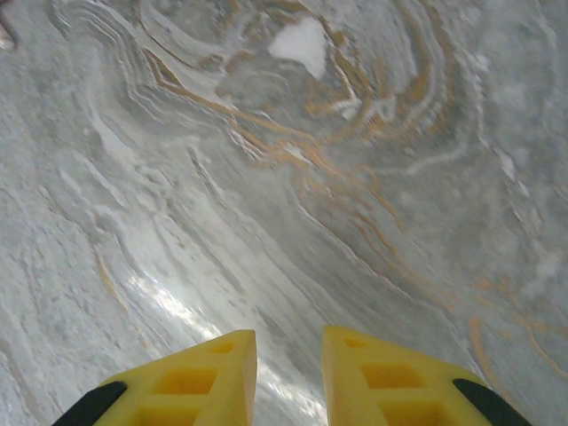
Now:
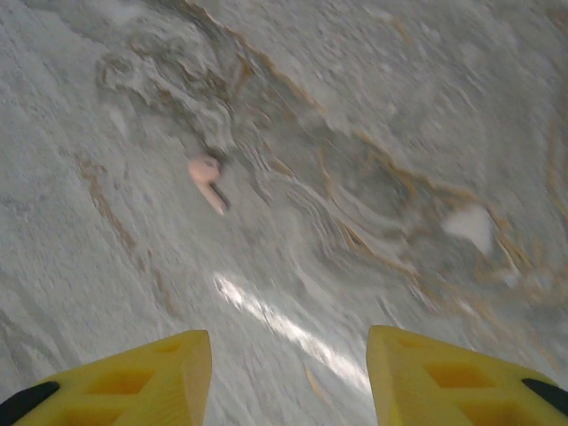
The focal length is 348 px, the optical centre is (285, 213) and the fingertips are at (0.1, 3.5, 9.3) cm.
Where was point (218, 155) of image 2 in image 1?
out of view
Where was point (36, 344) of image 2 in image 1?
out of view
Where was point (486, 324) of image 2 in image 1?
[319, 172]
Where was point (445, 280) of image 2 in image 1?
[270, 118]
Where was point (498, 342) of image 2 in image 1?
[333, 196]
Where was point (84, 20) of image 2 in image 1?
out of view
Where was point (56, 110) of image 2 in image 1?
out of view
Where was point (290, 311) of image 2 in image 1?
[84, 180]
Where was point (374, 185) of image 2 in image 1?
[190, 1]
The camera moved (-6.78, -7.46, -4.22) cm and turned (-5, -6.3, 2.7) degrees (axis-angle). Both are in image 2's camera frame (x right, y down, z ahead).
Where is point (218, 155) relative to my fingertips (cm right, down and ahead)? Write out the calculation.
In image 1: out of view, so can't triangulate
Depth by eye ≈ 18.9 cm
Right of the camera = (x − centre x) × depth / focal length = (218 − 285) × 18.9 / 348 = -3.6 cm
Down from the camera = (y − centre y) × depth / focal length = (155 − 213) × 18.9 / 348 = -3.1 cm
From the fingertips = (right, down, depth) − fingertips = (-3.6, -3.1, 18.9) − (0.1, 3.5, 9.3) = (-3.7, -6.6, 9.6) cm
Between the fingers? no
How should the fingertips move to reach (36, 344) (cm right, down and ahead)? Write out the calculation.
In image 1: out of view, so can't triangulate
Depth by eye ≈ 24.5 cm
Right of the camera ≈ -17.7 cm
Down from the camera ≈ 9.4 cm
From the fingertips = (right, down, depth) − fingertips = (-17.7, 9.4, 24.5) − (0.1, 3.5, 9.3) = (-17.8, 5.9, 15.2) cm
Between the fingers? no
